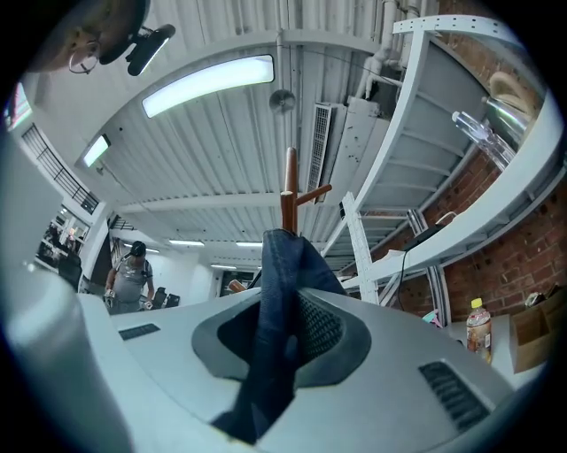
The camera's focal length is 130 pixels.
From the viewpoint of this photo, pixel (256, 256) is 471 centimetres away.
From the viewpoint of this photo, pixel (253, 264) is 477 centimetres away.
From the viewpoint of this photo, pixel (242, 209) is 260 centimetres away.
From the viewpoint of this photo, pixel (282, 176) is 189 centimetres away.
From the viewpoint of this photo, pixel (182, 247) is 465 centimetres away.
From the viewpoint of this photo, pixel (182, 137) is 130 centimetres away.
